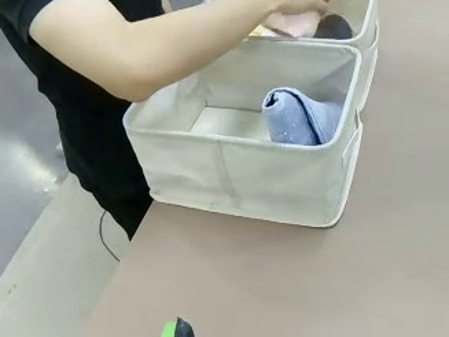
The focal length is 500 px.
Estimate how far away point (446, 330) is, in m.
0.529
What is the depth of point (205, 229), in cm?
66.4
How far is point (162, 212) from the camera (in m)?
0.690
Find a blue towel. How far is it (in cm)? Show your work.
Position in the image: (298, 120)
Opposite edges: (290, 144), (306, 97)
Size in the image = sqrt((306 - 290)**2 + (144 - 97)**2) = 50 px
Real size ~ 5.8 cm
Distance = focal length * real size / size in the image = 500 * 5.8 / 50 = 58.0 cm
